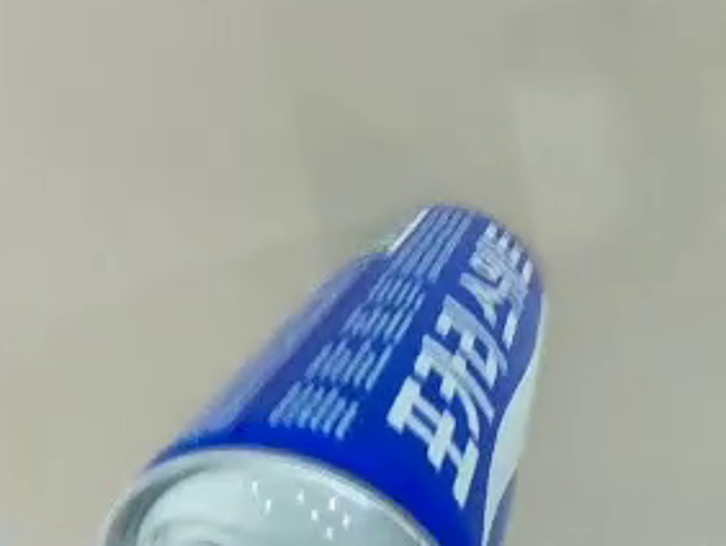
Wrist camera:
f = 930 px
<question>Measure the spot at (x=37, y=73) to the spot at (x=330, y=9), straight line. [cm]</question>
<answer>The distance is about 8.6 cm.</answer>
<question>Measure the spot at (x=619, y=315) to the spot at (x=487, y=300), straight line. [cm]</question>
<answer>The distance is about 6.8 cm.</answer>
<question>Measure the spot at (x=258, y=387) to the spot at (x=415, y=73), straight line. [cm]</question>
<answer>The distance is about 11.9 cm.</answer>
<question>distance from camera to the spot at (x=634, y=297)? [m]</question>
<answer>Estimated at 0.221 m.</answer>
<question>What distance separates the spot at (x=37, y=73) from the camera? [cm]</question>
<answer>I'd estimate 24.3 cm.</answer>
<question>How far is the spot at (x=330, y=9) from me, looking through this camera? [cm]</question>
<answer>Approximately 21.9 cm.</answer>
